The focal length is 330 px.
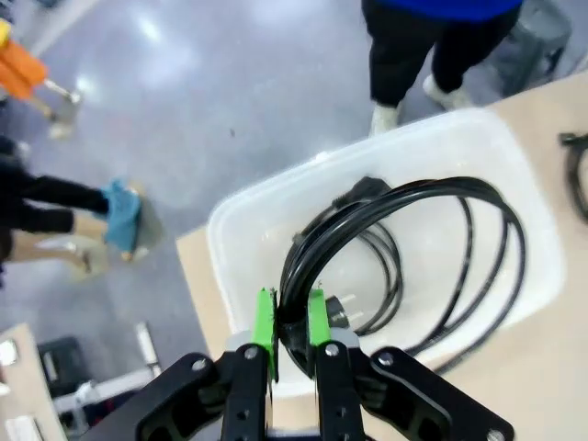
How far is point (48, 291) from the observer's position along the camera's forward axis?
1.750 m

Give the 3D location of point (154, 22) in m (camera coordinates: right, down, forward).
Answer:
(-0.937, -1.376, 1.818)

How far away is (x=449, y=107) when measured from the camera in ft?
3.900

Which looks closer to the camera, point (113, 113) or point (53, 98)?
point (113, 113)

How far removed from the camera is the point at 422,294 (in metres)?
0.370

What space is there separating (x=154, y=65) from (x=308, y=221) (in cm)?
184.5

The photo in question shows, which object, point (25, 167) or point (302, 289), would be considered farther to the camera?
point (25, 167)

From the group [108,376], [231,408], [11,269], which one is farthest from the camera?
[11,269]

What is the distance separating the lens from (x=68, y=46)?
6.945ft

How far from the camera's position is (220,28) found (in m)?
1.646

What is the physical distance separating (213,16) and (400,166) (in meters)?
1.868

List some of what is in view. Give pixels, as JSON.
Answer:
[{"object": "clear plastic bin", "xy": [514, 166]}, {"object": "coiled black power cable", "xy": [424, 190]}]

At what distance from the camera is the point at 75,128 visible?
1852mm

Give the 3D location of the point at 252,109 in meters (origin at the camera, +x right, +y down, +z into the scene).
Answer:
(-0.193, -0.544, 1.486)

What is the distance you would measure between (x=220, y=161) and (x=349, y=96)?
647 millimetres

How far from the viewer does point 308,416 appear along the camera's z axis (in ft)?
1.295

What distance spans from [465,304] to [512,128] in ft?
0.819

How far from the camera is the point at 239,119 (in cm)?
149.6
